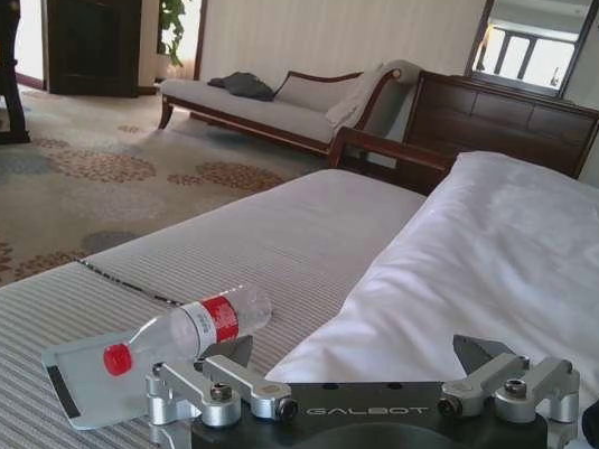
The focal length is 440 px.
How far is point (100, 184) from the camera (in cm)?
216.2
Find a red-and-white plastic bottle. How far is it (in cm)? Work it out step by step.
Pixel: (183, 333)
Opposite edges: (104, 365), (267, 300)
Size in the image = √((267 − 104)² + (365 − 300)²) = 175 px
Physical size ≈ 21.7 cm
Distance = focal length × physical size / size in the image = 440 × 21.7 / 175 = 54.6 cm
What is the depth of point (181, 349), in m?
0.519
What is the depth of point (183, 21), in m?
4.566
